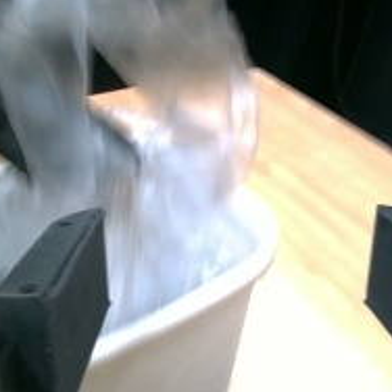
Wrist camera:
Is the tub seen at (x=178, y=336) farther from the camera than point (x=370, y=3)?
No.
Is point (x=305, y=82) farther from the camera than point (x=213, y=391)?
Yes.
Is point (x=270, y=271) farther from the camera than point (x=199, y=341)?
Yes.
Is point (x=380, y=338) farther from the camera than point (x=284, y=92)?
No.
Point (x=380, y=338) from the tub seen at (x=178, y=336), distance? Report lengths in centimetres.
The estimated distance from the tub seen at (x=178, y=336) to point (x=380, y=338) is 23.9 cm.
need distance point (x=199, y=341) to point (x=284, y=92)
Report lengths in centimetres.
In the real scene, point (x=199, y=341) and point (x=284, y=92) are separated by 55.1 cm, point to point.
